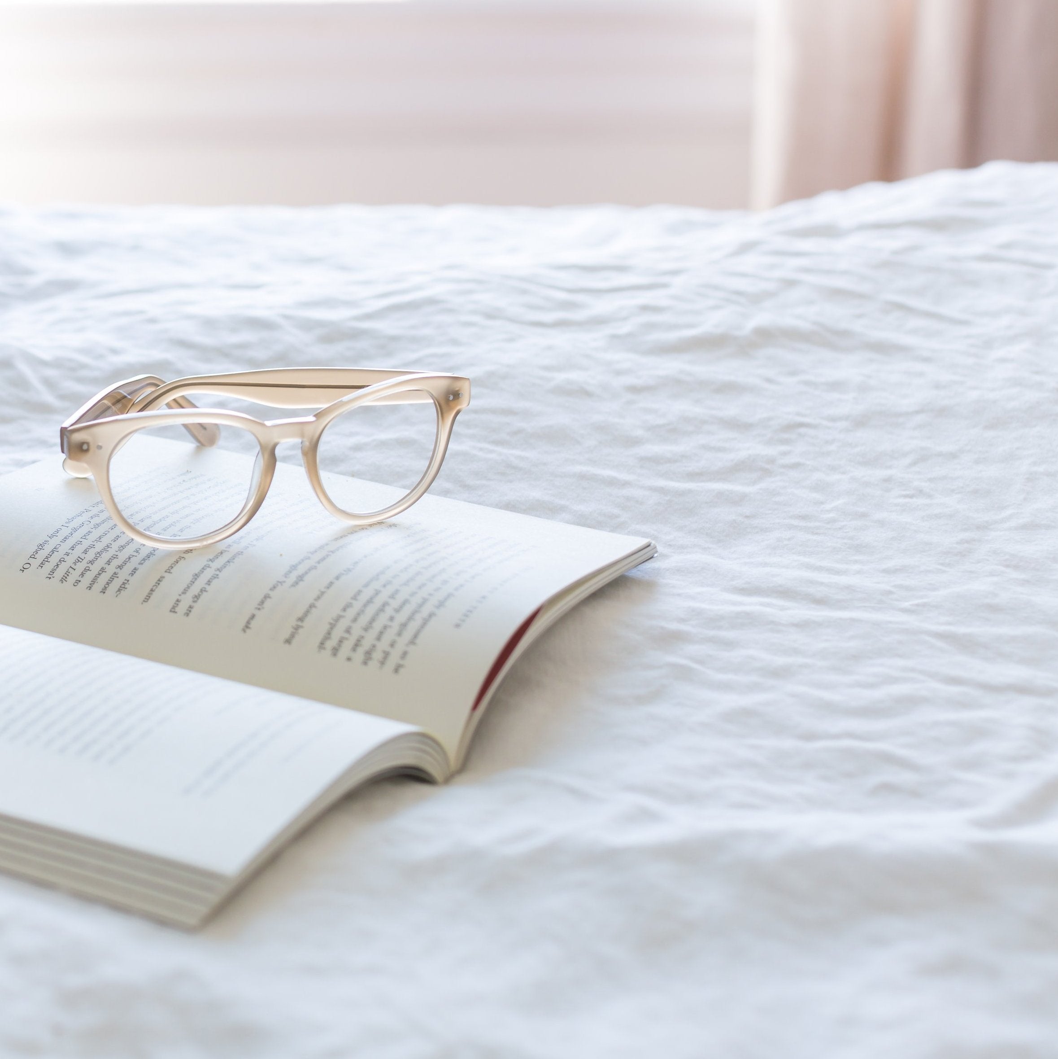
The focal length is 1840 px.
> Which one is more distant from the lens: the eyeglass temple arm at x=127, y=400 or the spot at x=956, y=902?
The more distant is the eyeglass temple arm at x=127, y=400.
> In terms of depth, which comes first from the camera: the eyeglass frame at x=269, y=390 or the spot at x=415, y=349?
The eyeglass frame at x=269, y=390 is in front.
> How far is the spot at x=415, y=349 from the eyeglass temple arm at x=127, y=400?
Around 16.6 cm, point to point.
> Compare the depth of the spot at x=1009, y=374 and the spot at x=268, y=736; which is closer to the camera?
Pretty sure it's the spot at x=268, y=736.
